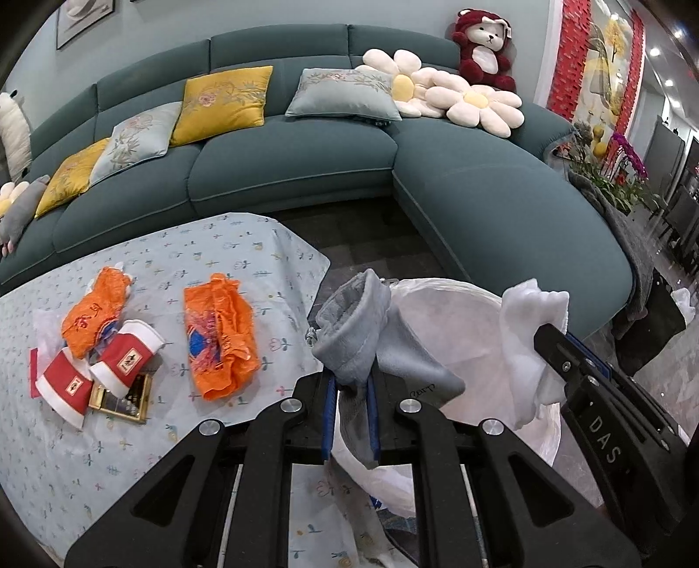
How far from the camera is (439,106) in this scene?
1027mm

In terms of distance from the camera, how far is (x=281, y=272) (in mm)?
343

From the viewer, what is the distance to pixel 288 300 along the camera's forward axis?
320 millimetres

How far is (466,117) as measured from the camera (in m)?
0.94

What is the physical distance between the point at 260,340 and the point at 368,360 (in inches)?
7.84

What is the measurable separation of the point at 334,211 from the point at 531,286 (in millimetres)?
1094

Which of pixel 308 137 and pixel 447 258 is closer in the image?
pixel 447 258

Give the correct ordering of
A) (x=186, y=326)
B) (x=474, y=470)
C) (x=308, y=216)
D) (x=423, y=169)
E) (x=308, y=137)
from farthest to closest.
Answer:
(x=308, y=216)
(x=308, y=137)
(x=423, y=169)
(x=186, y=326)
(x=474, y=470)

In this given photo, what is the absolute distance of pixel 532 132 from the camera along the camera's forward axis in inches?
35.94

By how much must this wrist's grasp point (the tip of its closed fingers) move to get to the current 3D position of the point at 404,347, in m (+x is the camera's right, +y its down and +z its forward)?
(0.027, -0.003, 0.001)

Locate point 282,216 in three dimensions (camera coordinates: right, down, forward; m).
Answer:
(-0.304, -0.301, 1.141)

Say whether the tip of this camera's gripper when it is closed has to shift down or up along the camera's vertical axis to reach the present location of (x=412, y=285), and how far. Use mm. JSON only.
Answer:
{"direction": "up", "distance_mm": 33}

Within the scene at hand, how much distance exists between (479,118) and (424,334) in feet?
3.73

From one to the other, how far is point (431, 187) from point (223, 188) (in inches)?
23.84

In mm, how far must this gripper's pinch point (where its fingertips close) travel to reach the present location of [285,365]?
145

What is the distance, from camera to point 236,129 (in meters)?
0.83

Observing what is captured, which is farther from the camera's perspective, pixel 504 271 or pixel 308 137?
pixel 308 137

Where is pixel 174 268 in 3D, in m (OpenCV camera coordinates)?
(-0.258, -0.023, 0.334)

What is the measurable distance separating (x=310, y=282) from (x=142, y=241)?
33.4 cm

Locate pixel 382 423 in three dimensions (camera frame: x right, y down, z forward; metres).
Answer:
(0.009, 0.041, 0.071)

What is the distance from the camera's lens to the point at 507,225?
1.642 feet

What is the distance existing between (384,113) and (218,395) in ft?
3.28

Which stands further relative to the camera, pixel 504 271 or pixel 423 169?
pixel 423 169

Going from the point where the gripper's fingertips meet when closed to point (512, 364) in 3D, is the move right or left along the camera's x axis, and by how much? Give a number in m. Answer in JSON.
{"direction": "right", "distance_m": 0.099}

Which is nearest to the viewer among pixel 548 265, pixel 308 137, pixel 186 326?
pixel 186 326

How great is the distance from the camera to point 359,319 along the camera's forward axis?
0.338 feet

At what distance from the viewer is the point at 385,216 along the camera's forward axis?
45.11 inches
